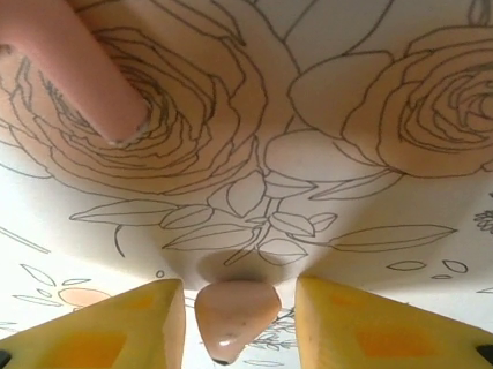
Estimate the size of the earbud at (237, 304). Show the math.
Physical size ≈ 1.6 cm
Edges: (203, 341), (259, 282)
Size in the image = √((259 - 203)² + (341 - 282)²) = 81 px
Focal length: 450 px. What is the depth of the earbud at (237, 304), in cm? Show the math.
Distance from the camera = focal length × physical size / size in the image = 450 × 1.6 / 81 = 8.9 cm
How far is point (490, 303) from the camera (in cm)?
9.4
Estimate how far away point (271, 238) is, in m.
0.08
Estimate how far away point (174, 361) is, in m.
0.08
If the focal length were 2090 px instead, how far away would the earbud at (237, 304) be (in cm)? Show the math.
Distance from the camera = focal length × physical size / size in the image = 2090 × 1.6 / 81 = 41.3 cm
